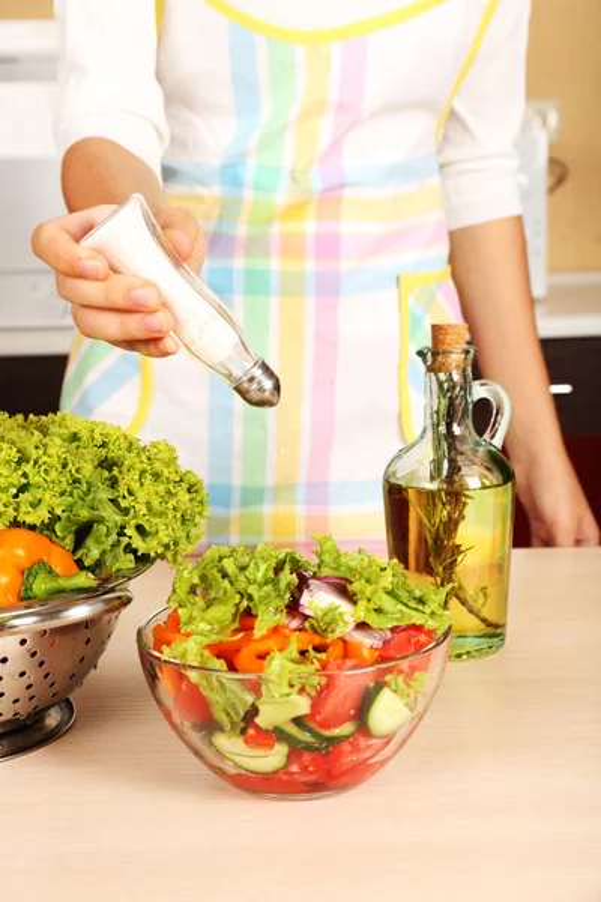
**larger object among the glass bottle with handle at x=456, y=498 and the rosemary sprig in bottle?
A) the rosemary sprig in bottle
B) the glass bottle with handle**
B

**Which one is farther, camera-wise: the clear glass bowl at x=296, y=740 or the salt shaker at x=184, y=299?
A) the salt shaker
B) the clear glass bowl**
A

**How long is the salt shaker at x=184, y=299?
A) 0.40 m
B) 0.25 m
C) 0.16 m
D) 0.63 m**
C

**Let's figure out how wide the rosemary sprig in bottle is.
A) 0.03 m
B) 0.01 m**
A

**What does the glass bottle with handle at x=456, y=498 measure across?
A) 0.08 m
B) 0.15 m**
A

**What's the depth of the rosemary sprig in bottle in this frame?
A) 1.27 m
B) 0.76 m
C) 3.55 m
D) 2.12 m**
A

